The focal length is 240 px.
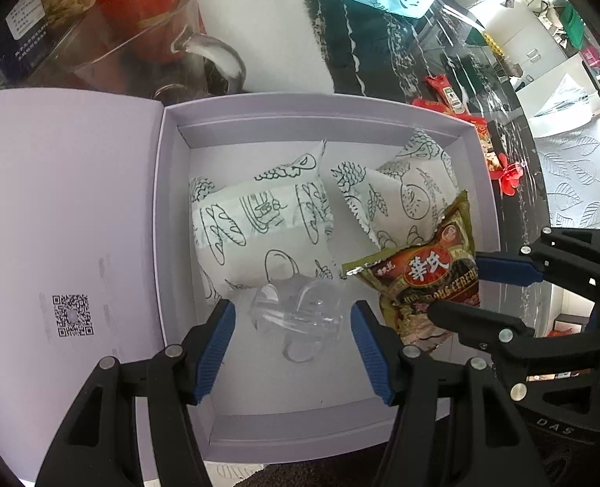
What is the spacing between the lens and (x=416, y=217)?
15.1 centimetres

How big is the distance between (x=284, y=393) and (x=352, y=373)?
6.5 cm

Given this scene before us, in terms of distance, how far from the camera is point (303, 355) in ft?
0.63

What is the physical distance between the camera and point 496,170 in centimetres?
20.3

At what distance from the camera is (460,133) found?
0.18 metres

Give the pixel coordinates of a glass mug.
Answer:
[144, 45]

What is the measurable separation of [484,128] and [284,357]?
1.104 feet

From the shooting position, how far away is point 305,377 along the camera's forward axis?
0.629ft

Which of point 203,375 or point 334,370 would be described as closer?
point 203,375

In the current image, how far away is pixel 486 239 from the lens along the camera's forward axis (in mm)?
164

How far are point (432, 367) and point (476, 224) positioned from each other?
0.17 meters

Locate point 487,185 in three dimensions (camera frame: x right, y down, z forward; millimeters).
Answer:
(162, -50, 158)

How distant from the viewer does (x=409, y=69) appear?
21.5 centimetres

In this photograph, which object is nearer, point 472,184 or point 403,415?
point 403,415

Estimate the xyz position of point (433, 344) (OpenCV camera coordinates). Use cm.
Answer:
(10.3, 7.8, 15.5)

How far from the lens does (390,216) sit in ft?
0.50

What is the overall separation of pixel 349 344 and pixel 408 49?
36.1cm

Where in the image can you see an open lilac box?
(317, 104)

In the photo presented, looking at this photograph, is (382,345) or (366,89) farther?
(366,89)
